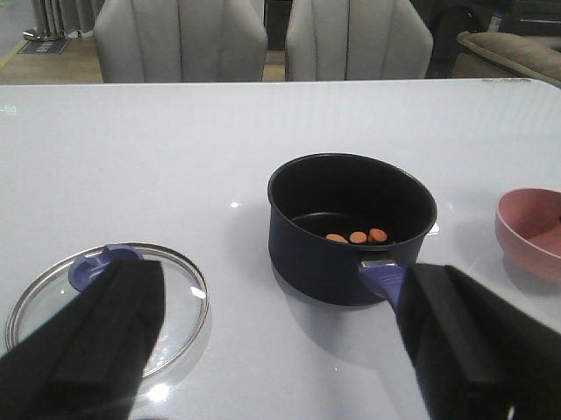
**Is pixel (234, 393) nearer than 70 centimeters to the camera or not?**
Yes

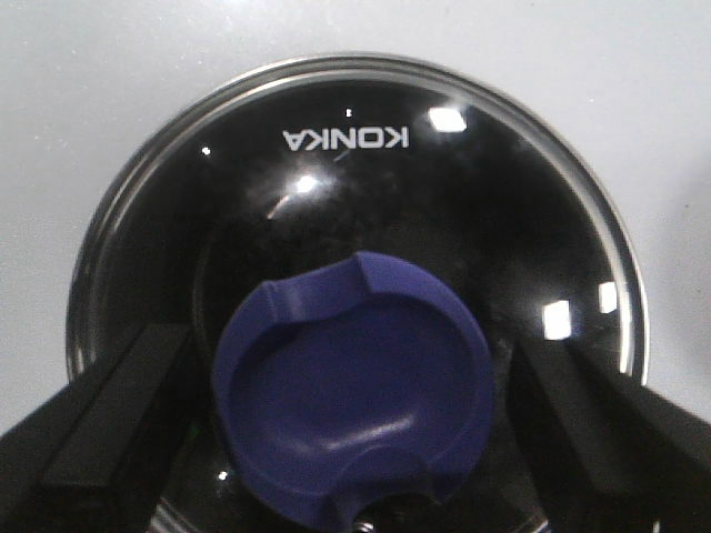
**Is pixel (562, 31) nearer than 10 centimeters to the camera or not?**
No

